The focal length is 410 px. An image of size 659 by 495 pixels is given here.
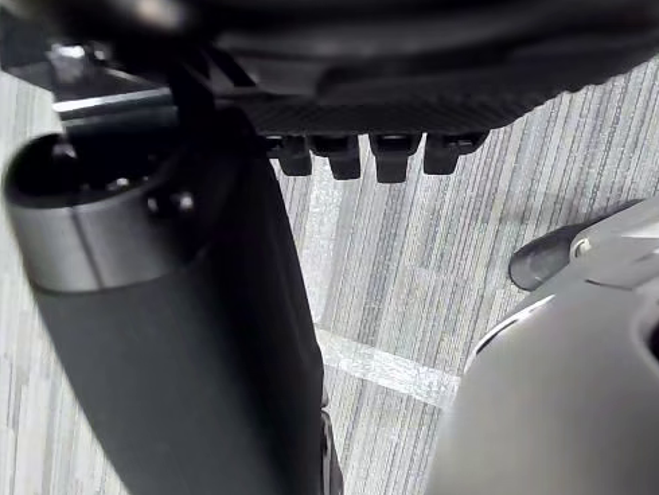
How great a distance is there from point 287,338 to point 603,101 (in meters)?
0.62

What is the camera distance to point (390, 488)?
70.8 centimetres

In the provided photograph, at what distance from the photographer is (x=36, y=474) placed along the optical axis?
44.58 inches

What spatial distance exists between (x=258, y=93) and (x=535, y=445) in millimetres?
113

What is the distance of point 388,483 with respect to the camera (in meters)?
0.71

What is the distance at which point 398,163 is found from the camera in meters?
0.13

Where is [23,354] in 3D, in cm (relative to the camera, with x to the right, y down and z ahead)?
(-79.0, 27.7, 110.9)

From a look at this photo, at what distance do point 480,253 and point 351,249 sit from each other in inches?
8.20

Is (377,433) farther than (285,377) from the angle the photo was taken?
Yes

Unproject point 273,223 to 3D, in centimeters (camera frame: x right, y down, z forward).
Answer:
(-0.9, -0.4, 6.5)

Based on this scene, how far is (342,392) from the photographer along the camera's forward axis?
0.72 m

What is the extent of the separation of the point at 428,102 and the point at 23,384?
4.547ft

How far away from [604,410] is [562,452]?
0.01 metres

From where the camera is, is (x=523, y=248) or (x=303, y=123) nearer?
(x=303, y=123)

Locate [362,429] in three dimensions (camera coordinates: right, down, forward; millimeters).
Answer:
(59, 317, 716)

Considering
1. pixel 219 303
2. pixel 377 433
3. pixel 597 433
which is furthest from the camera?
pixel 377 433

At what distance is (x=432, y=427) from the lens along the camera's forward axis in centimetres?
66.2

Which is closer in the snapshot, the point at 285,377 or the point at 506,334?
the point at 285,377

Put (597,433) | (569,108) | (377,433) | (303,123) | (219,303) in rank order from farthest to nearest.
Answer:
(377,433), (569,108), (597,433), (303,123), (219,303)

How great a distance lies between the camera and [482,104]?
0.06 m

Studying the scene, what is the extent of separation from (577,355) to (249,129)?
0.13m

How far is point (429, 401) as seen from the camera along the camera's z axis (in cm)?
66.1

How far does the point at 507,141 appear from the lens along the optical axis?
1.862ft
